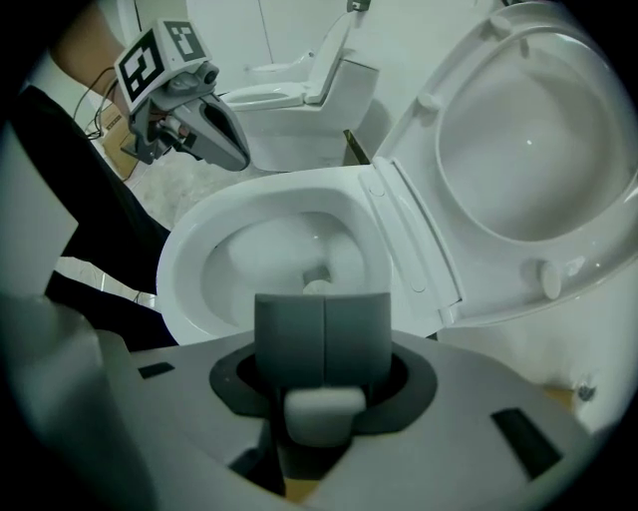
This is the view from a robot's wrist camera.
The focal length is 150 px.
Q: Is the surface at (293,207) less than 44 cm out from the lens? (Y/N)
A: Y
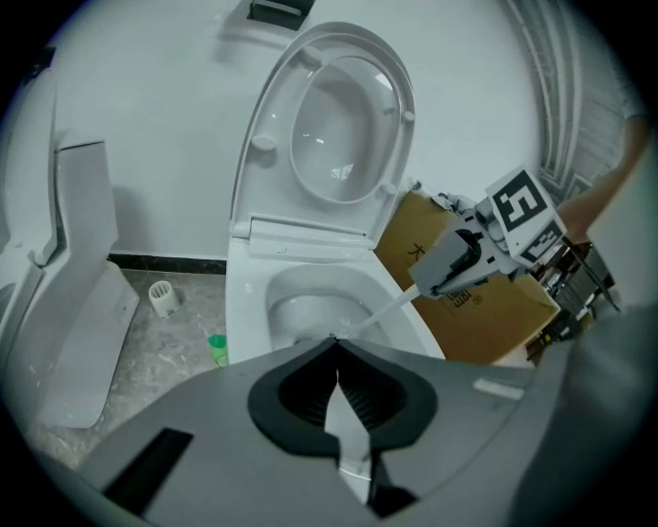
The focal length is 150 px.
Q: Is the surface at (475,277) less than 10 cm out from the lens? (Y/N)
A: N
